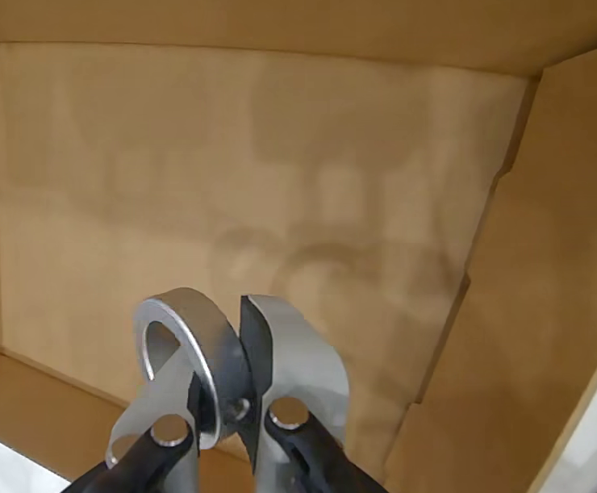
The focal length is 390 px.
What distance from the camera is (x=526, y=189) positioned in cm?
15.5

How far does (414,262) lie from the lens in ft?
0.60

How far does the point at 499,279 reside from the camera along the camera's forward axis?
157 millimetres

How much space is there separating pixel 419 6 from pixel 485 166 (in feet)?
0.23

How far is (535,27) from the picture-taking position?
124 millimetres

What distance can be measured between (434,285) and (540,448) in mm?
79

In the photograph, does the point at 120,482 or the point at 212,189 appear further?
the point at 212,189

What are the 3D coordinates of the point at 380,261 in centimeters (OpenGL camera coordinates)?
(3.7, -0.8, -18.6)

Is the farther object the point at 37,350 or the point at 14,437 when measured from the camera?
the point at 37,350

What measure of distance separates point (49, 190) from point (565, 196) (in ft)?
0.87

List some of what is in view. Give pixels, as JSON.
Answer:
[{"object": "metal ring", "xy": [207, 348]}]

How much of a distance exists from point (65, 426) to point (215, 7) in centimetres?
22.0

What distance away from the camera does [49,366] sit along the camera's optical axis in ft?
0.78

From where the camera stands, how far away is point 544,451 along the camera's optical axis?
0.364 feet

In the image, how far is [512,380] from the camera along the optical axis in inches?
5.29

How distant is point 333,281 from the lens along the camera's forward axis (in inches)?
7.62

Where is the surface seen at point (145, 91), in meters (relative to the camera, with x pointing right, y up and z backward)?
(-0.082, 0.083, -0.208)

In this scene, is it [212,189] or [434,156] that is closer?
[434,156]
